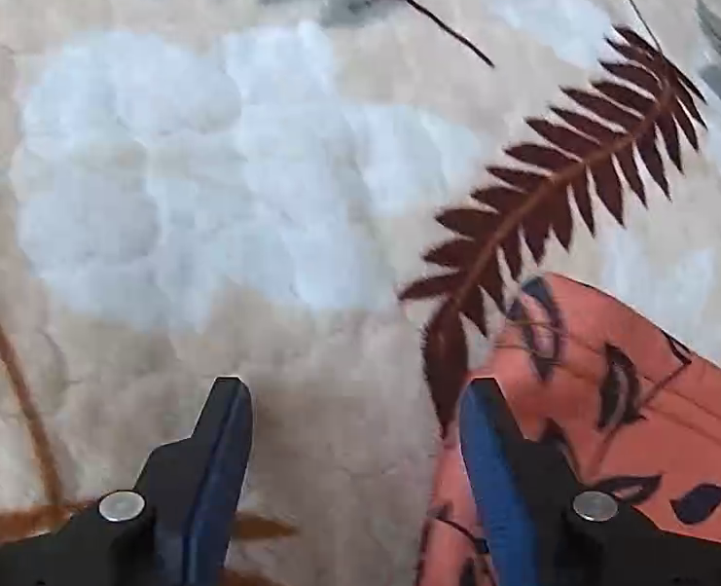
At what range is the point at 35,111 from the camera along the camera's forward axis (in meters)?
0.126

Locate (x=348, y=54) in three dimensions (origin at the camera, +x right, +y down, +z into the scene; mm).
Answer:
(-3, -72, 170)

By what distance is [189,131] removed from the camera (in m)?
0.143

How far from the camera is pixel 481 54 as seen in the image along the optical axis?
19.2 centimetres

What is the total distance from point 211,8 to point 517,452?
5.56 inches

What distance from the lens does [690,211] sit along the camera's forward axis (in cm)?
22.2

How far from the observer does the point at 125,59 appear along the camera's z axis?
5.50 inches

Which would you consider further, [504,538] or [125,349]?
[125,349]

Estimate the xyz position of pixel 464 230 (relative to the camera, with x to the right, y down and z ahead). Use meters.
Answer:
(0.030, -0.018, 0.171)

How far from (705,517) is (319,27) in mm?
193

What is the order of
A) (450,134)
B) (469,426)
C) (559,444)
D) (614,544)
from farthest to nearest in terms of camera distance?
(450,134) > (559,444) > (469,426) > (614,544)

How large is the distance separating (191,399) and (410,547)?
0.065m

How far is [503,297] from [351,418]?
0.060 metres

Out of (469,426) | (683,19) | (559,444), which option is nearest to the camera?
(469,426)

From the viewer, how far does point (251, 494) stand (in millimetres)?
127

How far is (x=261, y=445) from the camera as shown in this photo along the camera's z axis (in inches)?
5.17

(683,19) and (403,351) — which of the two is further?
(683,19)

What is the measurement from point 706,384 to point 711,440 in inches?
0.71

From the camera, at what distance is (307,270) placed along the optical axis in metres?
0.147

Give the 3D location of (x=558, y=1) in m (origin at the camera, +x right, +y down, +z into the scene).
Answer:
(0.084, -0.120, 0.219)

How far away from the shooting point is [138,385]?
122mm

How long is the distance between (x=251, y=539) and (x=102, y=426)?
4.1 centimetres
